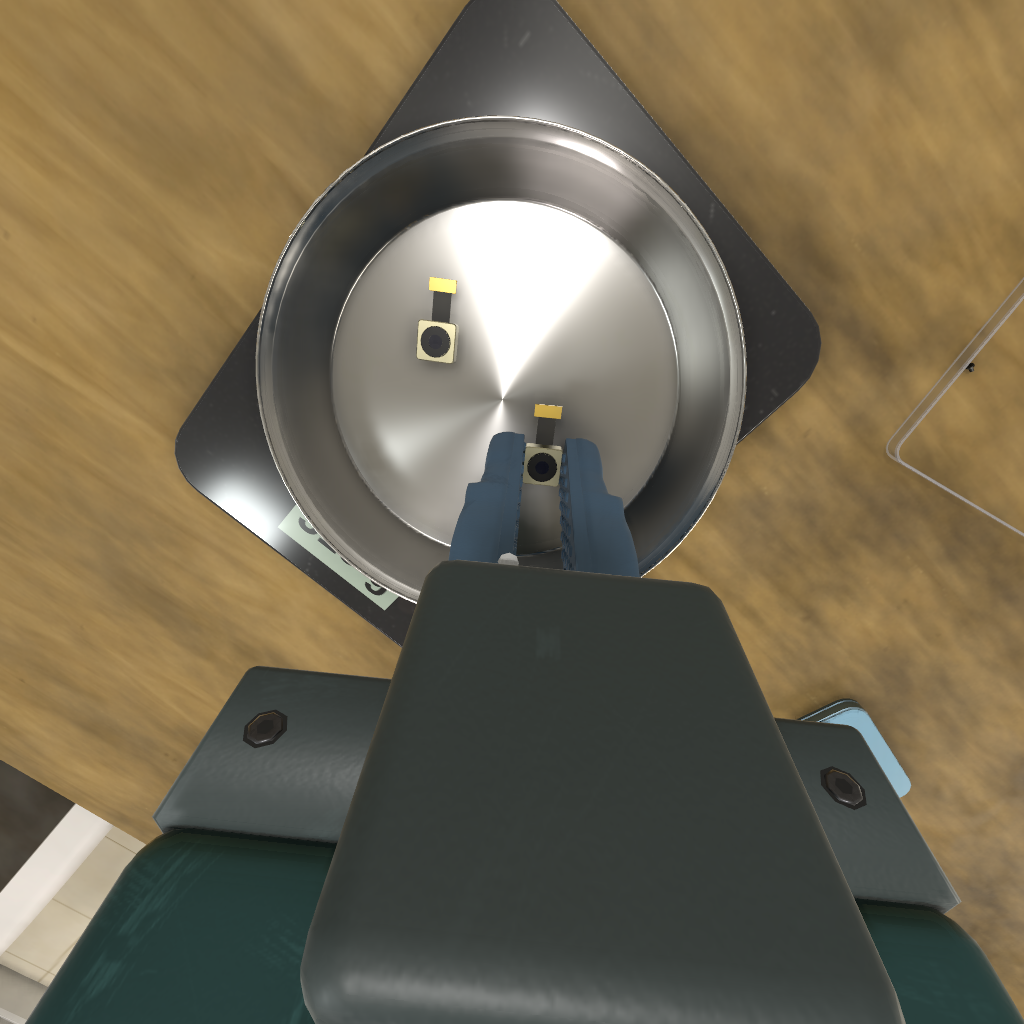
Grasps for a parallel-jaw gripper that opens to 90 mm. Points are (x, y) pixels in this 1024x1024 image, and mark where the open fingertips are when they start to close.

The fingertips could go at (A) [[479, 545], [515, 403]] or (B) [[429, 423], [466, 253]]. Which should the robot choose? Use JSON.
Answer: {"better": "B", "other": "misses"}

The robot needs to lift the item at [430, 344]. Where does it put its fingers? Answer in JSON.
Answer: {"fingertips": [[388, 329], [489, 353]]}

